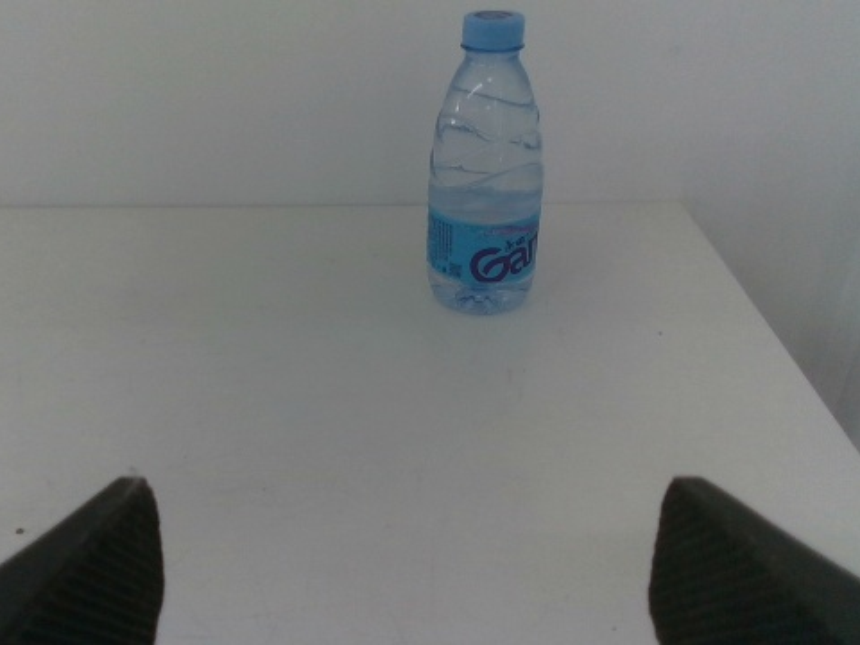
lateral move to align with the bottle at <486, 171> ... Right 5.9 cm.
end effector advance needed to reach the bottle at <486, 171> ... 34.1 cm.
